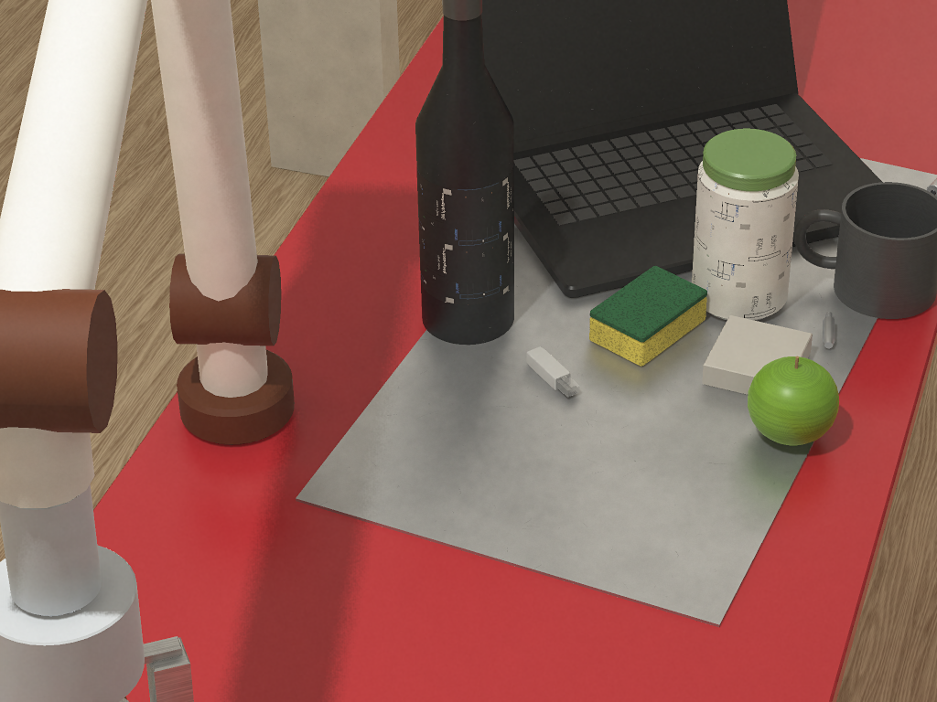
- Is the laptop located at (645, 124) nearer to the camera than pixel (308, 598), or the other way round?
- pixel (308, 598)
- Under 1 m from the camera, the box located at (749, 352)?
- no
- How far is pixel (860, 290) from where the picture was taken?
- approximately 1.80 m
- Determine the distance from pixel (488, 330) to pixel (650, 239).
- approximately 0.19 m
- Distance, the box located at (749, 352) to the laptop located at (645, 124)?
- approximately 0.36 m
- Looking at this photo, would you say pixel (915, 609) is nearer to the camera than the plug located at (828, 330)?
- no
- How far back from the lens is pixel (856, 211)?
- approximately 1.83 m
